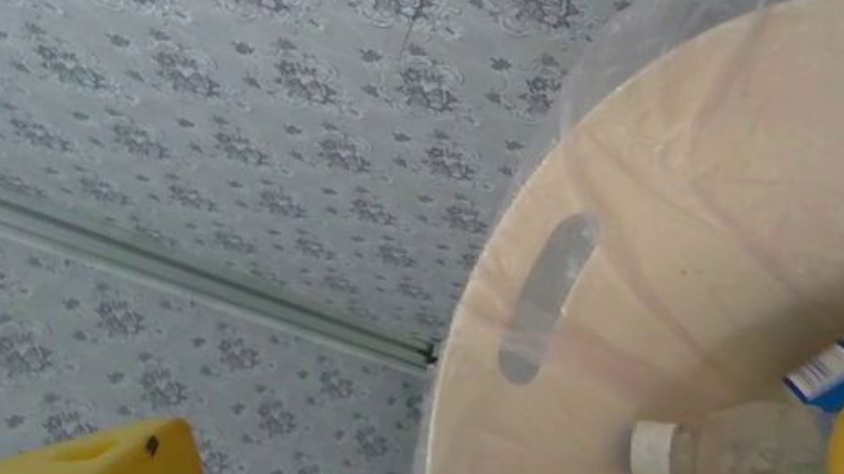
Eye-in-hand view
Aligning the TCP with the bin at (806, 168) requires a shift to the right.
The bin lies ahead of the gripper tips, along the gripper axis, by 20.4 centimeters.
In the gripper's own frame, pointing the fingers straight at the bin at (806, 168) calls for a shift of 13.8 centimeters to the right and 4.0 centimeters down.
